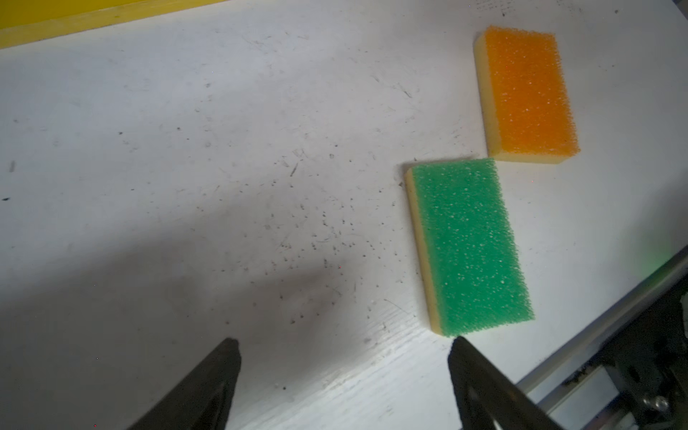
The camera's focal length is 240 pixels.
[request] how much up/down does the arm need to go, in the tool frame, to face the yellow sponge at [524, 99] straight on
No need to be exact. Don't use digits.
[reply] Seven centimetres up
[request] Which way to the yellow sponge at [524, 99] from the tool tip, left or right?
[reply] Right
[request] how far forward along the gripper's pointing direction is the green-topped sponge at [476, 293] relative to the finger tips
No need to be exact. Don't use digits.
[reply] Six centimetres
